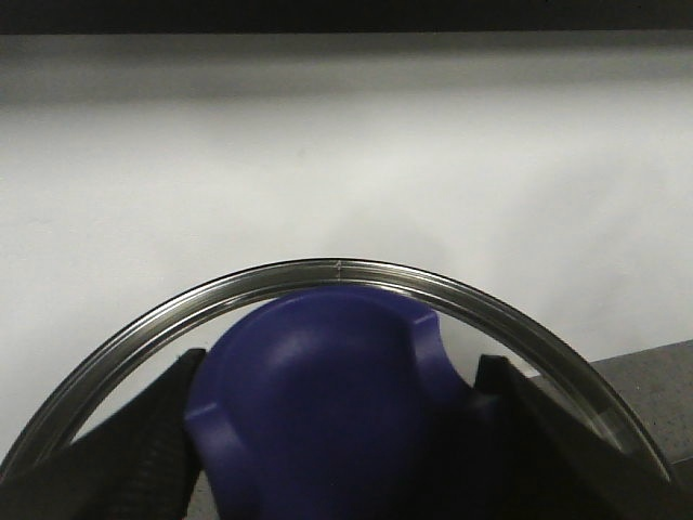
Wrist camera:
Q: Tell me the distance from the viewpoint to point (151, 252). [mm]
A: 286 millimetres
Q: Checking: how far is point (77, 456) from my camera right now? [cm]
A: 7.1 centimetres
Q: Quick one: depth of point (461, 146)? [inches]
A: 12.3 inches
